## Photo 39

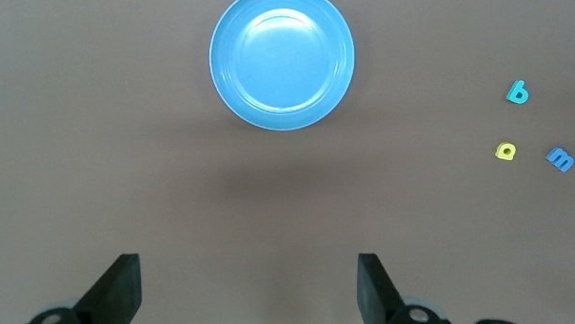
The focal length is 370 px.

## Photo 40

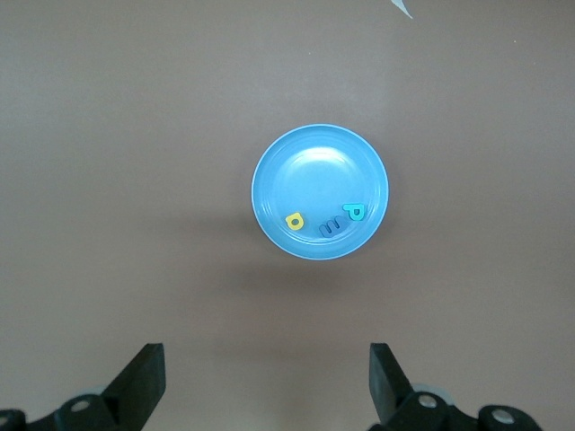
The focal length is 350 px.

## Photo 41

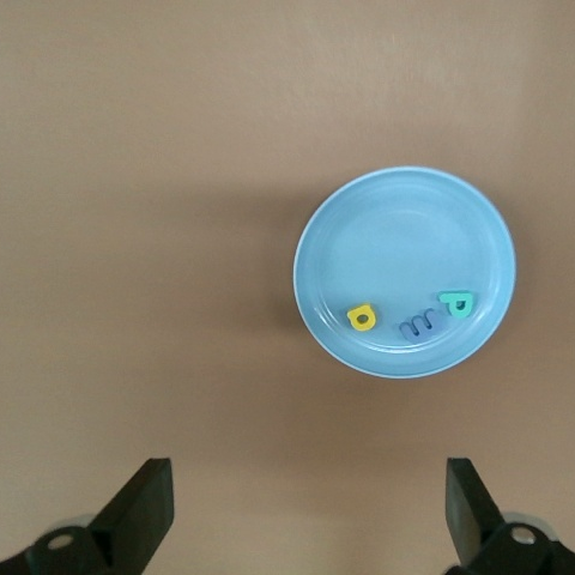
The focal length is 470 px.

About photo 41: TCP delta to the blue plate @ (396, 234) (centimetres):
6.1 right, then 9.2 up, then 26.7 forward
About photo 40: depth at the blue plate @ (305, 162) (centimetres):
51.4
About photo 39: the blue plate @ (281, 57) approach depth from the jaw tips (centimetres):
36.8
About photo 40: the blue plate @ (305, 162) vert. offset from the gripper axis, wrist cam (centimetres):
11.6 up
